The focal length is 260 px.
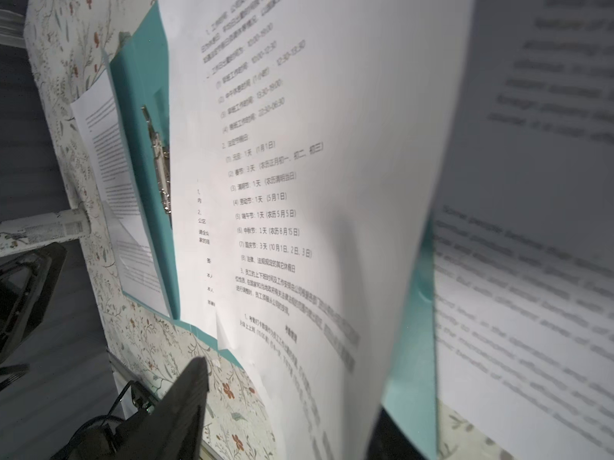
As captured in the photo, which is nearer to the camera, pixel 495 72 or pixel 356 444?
pixel 356 444

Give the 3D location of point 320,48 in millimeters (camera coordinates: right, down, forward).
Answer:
(5, -78, 119)

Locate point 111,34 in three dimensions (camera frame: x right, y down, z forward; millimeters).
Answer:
(-217, -205, 254)

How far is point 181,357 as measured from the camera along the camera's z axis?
335 mm

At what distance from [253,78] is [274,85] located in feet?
0.061

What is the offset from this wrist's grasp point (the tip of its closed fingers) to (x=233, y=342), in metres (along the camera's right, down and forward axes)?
(-0.053, 0.048, 0.136)

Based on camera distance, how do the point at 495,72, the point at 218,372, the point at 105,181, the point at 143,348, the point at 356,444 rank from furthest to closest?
the point at 143,348 > the point at 105,181 > the point at 218,372 > the point at 495,72 > the point at 356,444

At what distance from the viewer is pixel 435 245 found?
0.130 m

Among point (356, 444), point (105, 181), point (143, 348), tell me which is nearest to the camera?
point (356, 444)

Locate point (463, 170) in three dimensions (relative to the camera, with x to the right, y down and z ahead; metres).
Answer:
(0.063, -0.023, 0.117)

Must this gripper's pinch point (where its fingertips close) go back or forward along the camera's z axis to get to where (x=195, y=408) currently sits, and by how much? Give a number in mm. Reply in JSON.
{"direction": "back", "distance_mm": 19}

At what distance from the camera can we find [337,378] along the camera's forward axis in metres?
0.145

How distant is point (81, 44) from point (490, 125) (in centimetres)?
47.1

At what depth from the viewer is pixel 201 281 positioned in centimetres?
23.9

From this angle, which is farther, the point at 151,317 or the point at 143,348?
the point at 143,348

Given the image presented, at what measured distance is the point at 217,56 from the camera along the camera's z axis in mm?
159

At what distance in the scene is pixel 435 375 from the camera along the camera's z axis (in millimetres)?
144

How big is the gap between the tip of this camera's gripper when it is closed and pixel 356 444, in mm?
34

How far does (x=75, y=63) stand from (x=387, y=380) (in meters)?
0.529

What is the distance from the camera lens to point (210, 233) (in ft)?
0.679

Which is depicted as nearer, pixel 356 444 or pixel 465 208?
pixel 356 444

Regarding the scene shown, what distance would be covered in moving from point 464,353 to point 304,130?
0.412 ft

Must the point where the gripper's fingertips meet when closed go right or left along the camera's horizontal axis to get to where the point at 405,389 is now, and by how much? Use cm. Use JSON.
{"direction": "right", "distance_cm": 6.7}

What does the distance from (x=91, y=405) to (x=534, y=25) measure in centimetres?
94.5

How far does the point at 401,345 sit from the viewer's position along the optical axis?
147 millimetres

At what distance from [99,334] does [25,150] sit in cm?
45.5

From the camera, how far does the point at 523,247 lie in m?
0.114
